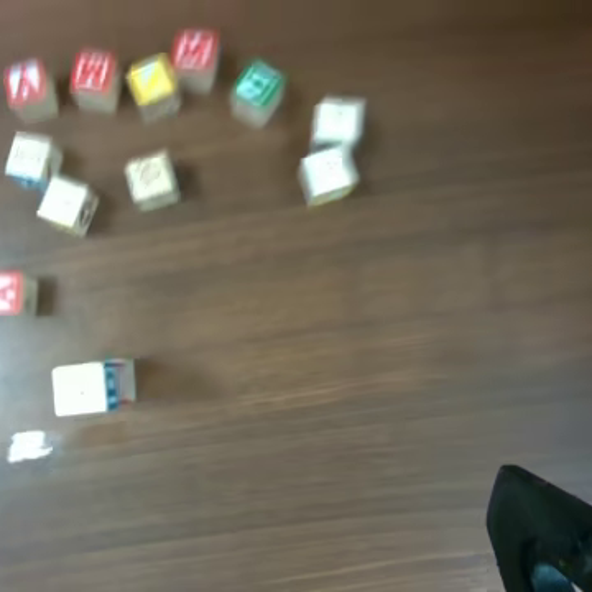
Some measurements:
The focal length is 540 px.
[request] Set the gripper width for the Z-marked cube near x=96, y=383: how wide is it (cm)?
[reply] Approx. 3 cm.
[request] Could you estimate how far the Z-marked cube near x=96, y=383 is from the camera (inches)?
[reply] Approx. 13 in.
